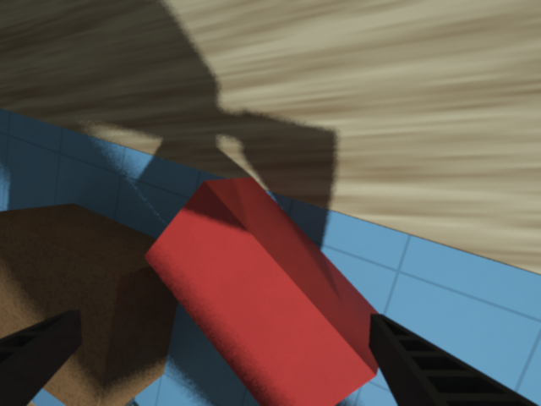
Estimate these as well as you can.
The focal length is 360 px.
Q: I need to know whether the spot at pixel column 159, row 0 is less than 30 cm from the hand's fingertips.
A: Yes.
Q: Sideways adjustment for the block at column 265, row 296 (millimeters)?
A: 15 mm to the right.
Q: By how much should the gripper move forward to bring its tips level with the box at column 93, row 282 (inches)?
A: Approximately 1.6 in.
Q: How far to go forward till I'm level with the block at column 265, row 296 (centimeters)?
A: Approximately 1.1 cm.
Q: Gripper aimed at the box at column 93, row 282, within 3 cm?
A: No.
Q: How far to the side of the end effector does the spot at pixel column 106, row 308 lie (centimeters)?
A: 6.1 cm to the left.
